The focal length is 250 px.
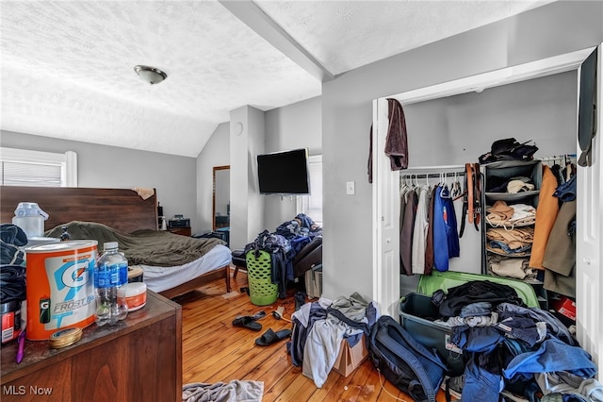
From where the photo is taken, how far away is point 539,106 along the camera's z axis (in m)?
2.09

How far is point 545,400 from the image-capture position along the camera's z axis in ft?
4.10

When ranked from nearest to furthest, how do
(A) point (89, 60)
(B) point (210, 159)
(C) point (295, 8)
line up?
(C) point (295, 8), (A) point (89, 60), (B) point (210, 159)

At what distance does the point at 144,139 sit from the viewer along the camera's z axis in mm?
4348

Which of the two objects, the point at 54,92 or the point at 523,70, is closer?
the point at 523,70

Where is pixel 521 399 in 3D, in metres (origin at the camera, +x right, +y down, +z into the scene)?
(1.23, 1.11, 1.39)

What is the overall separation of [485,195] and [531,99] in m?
0.89

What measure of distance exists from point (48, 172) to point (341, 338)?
4.58 m

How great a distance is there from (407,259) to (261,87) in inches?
103

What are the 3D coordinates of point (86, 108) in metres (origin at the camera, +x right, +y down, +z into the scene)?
(-2.99, -1.29, 3.45)

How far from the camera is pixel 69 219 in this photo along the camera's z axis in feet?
11.3

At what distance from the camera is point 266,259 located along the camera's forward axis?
9.07 ft

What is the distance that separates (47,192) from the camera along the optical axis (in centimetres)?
332

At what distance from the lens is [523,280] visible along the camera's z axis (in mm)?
1965

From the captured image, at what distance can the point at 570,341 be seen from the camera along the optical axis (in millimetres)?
1437

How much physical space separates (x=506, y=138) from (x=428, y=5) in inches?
55.3

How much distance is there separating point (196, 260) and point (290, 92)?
2.42 m

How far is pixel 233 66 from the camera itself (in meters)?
2.64

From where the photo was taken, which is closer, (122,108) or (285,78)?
(285,78)

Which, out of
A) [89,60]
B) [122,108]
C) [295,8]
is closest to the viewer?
[295,8]

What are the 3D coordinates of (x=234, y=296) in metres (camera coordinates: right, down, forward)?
(-0.82, 1.17, 3.03)

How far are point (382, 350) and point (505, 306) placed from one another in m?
0.85
